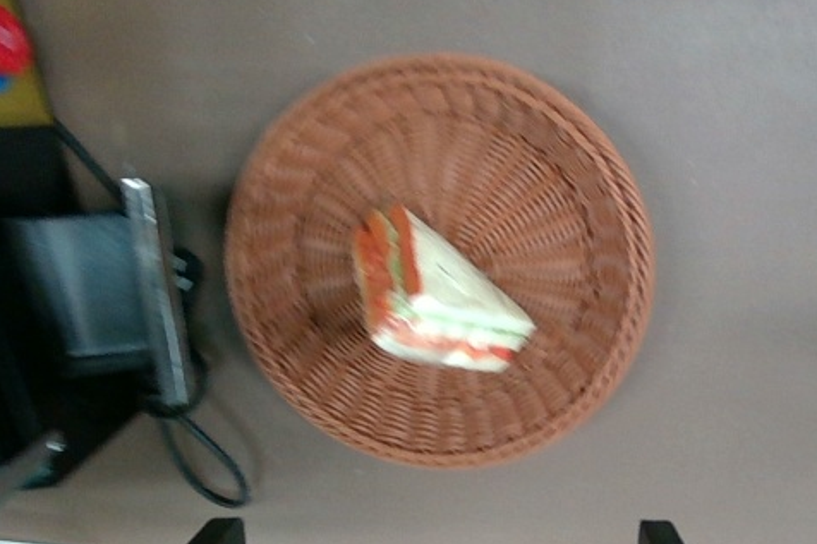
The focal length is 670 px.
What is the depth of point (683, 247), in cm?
50.9
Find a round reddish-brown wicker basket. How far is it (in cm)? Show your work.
Pixel: (536, 153)
Endpoints: (241, 328), (640, 195)
Apparent size = sqrt((640 - 241)^2 + (328 - 195)^2) = 421 px
Actual size ≈ 29.5 cm
Distance from the camera = focal length * actual size / apparent size = 670 * 29.5 / 421 = 46.9 cm
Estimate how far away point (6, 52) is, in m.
0.425
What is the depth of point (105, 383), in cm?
48.2
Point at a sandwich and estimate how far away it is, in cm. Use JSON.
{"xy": [433, 294], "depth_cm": 39.9}
